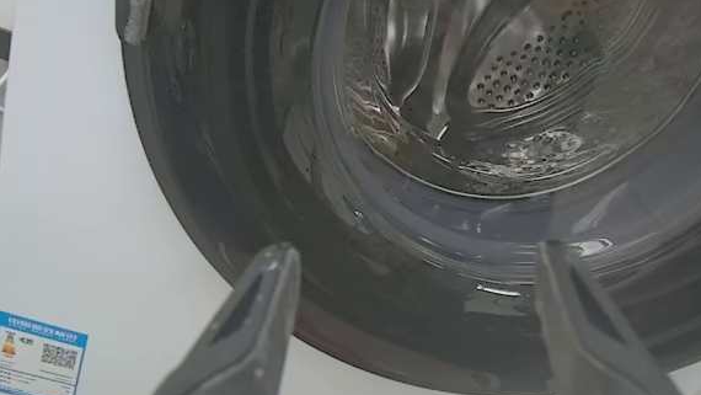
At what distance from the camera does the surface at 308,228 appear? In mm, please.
419 millimeters

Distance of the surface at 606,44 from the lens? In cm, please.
40.2 centimeters

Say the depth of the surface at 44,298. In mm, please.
499 millimeters

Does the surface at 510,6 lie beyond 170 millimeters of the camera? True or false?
True

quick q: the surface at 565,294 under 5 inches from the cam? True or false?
True

